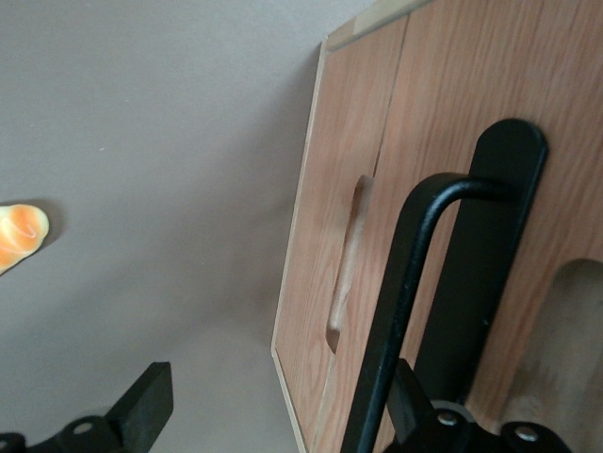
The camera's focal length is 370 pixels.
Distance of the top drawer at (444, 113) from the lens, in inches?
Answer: 6.3 inches
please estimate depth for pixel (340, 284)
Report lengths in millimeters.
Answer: 251 millimeters
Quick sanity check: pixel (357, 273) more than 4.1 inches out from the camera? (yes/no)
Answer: yes
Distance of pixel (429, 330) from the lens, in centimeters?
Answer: 15.5 centimeters
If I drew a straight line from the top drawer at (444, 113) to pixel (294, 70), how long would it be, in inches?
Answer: 8.6 inches
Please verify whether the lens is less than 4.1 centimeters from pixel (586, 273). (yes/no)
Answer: no
